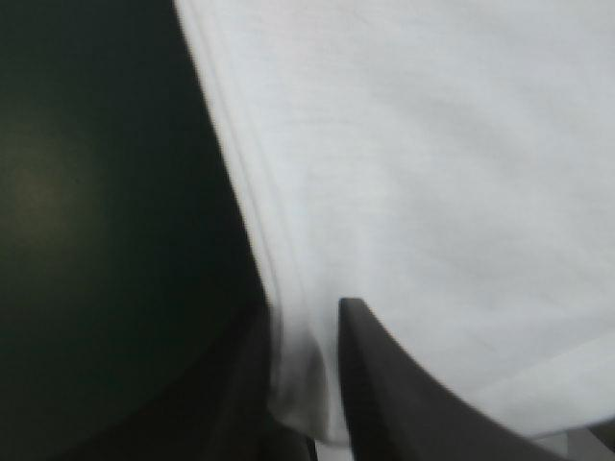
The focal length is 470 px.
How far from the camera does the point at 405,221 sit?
162mm

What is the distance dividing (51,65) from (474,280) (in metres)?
0.153

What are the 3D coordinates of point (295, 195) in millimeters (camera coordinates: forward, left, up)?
(154, 3, 4)

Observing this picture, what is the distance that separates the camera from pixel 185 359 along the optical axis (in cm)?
16.1

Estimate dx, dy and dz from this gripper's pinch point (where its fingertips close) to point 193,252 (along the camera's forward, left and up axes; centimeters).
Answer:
(3.5, 3.7, 1.7)

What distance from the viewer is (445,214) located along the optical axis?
165 millimetres

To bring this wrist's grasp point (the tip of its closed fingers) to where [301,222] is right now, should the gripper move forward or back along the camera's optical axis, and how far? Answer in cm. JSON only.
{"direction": "forward", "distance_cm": 3.3}

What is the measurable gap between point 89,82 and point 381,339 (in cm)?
11.1

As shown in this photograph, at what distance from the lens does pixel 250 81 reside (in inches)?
5.95

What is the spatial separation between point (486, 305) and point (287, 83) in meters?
0.105

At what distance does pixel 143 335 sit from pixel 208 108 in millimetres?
78

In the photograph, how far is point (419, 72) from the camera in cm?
16.2

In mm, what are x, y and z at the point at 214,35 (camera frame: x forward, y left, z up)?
(146, 27, 53)

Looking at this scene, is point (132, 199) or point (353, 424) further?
point (132, 199)

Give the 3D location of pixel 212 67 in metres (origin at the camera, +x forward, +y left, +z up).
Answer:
(0.146, 0.028, 0.043)

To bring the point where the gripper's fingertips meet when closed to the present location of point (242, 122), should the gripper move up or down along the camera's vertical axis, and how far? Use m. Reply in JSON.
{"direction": "up", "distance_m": 0.058}

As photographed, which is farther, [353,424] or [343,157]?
[343,157]

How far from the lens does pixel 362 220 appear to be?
0.517ft

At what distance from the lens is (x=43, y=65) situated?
13.9 cm

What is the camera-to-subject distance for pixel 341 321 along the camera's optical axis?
0.346 ft

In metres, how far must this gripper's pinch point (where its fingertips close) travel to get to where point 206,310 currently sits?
0.052

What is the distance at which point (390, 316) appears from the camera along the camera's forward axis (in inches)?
6.35

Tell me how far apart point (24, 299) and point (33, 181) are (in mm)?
38

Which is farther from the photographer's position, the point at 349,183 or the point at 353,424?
the point at 349,183

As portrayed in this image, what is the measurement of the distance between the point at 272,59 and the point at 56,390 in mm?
129
